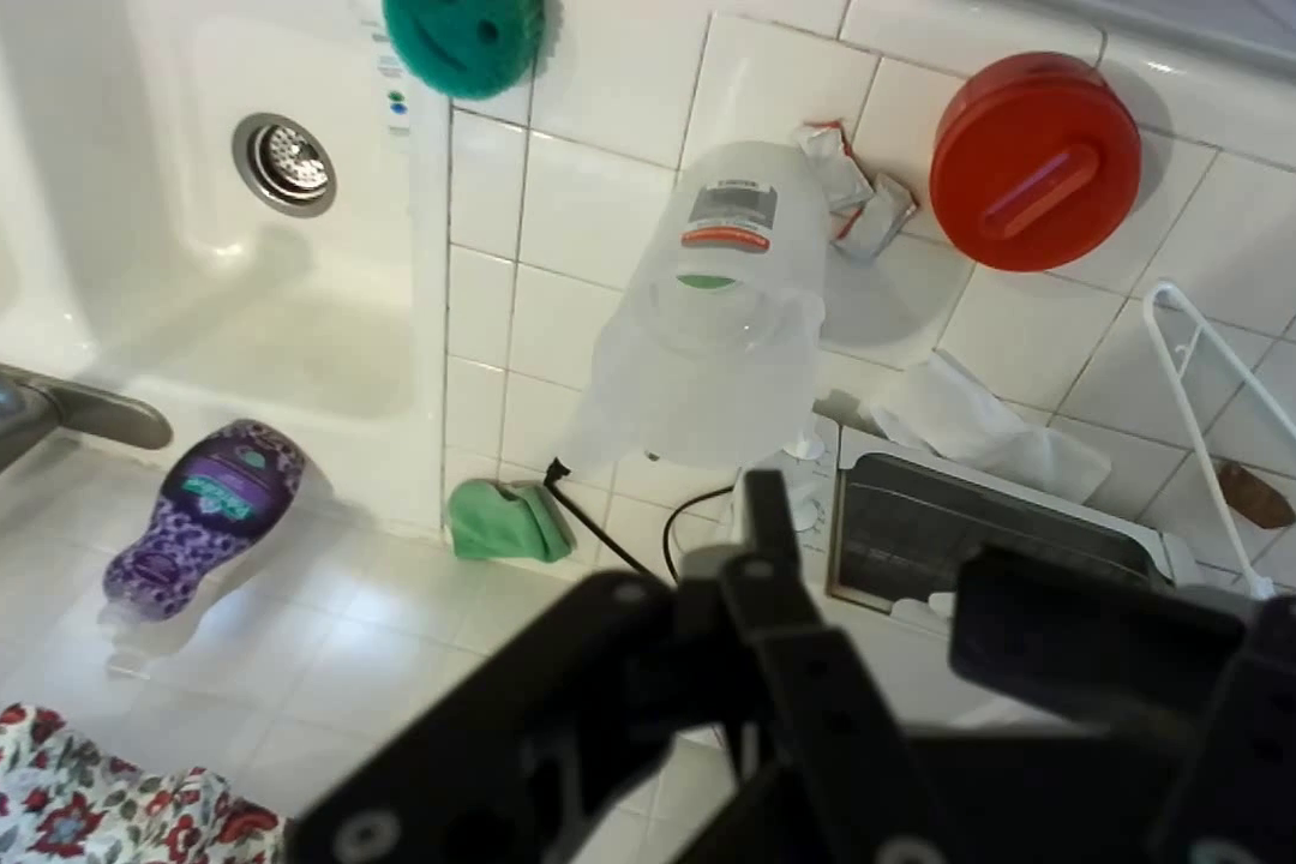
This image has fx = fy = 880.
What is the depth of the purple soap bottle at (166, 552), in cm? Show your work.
Actual span: about 22.9 cm
Endpoints: (99, 620), (283, 436)
Span in pixels = sqrt((283 - 99)^2 + (620 - 436)^2) = 260 px
Distance = focal length * actual span / span in pixels = 880 * 22.9 / 260 = 77.5 cm
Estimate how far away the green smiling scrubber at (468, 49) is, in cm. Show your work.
Actual span: about 9.0 cm
Endpoints: (396, 49), (537, 49)
Span in pixels = 537 - 396 = 141 px
Distance = focal length * actual span / span in pixels = 880 * 9.0 / 141 = 56.2 cm
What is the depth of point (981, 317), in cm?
66.0
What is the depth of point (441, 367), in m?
0.79
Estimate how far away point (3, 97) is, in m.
0.74
